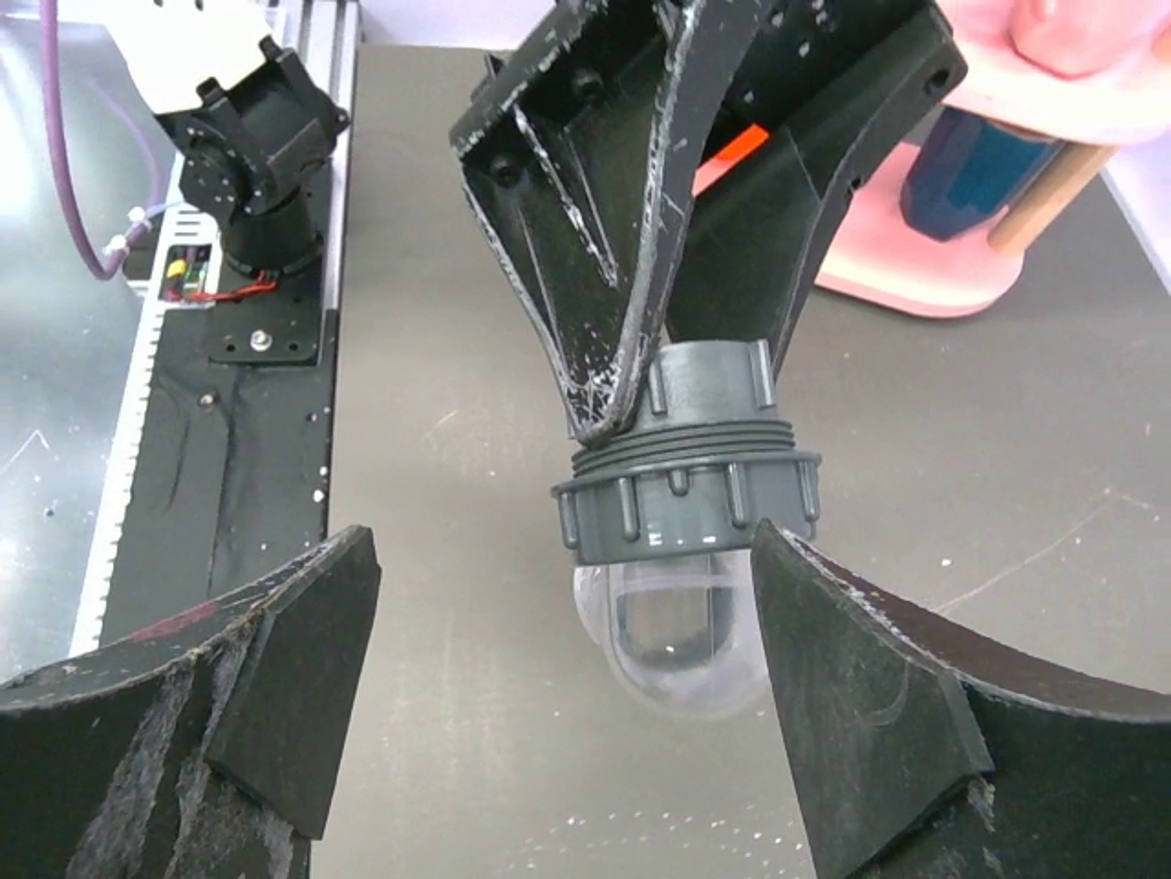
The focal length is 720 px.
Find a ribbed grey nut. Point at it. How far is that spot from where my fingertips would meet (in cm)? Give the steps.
Where the fingertips would meet: at (567, 543), depth ≈ 14.9 cm
Ribbed grey nut: at (709, 466), depth ≈ 15.5 cm
Ahead = object depth − fingertip depth = 15.5 − 14.9 = 0.6 cm
Right of the fingertips ≈ 3.0 cm
Down from the fingertips ≈ -1.6 cm
Total distance = √(ahead² + right² + down²) = √(0.6² + 3.0² + (-1.6)²) = 3.5 cm
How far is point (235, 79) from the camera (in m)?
0.383
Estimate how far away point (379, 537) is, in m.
0.441
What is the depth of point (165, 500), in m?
0.427
